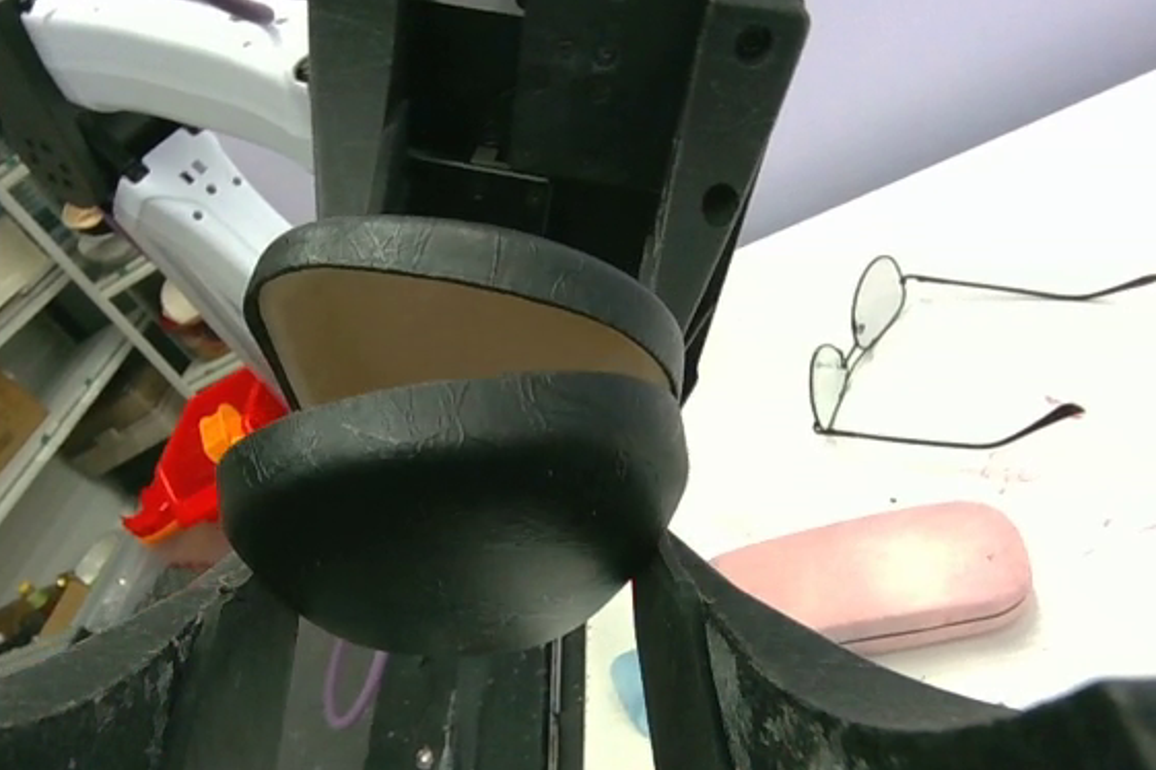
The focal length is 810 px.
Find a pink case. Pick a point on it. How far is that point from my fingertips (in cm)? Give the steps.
Where the fingertips would meet: at (469, 539), depth ≈ 14.9 cm
Pink case: at (930, 573), depth ≈ 35.6 cm
Ahead = object depth - fingertip depth = 35.6 - 14.9 = 20.7 cm
Right of the fingertips ≈ 19.6 cm
Down from the fingertips ≈ 4.3 cm
Distance = √(ahead² + right² + down²) = √(20.7² + 19.6² + 4.3²) = 28.8 cm
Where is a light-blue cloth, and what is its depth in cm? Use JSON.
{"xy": [623, 674], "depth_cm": 44.2}
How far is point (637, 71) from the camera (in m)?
0.18
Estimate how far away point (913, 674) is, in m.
0.36
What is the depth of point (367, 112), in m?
0.18
